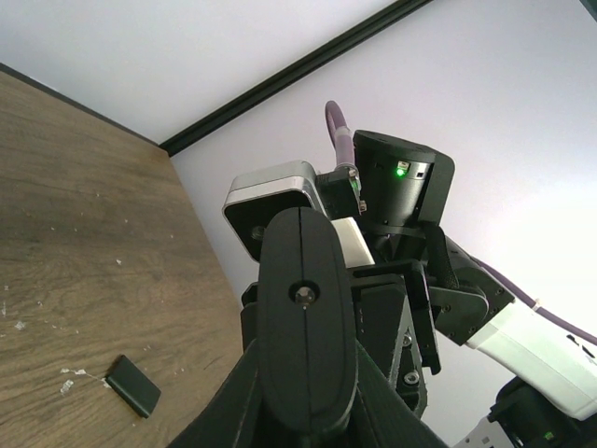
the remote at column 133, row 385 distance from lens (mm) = 388
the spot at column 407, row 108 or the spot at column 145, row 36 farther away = spot at column 407, row 108
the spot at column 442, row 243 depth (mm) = 260
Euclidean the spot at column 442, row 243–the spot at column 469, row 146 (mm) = 597
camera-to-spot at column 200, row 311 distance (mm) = 609
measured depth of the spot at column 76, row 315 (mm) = 373
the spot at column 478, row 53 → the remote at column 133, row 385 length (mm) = 874
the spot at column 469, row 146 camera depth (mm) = 768
